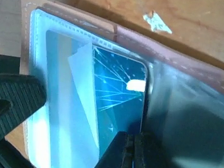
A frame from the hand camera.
> the blue credit card at (117, 89) less than 0.05 m from the end effector fingertips
(yes/no)
yes
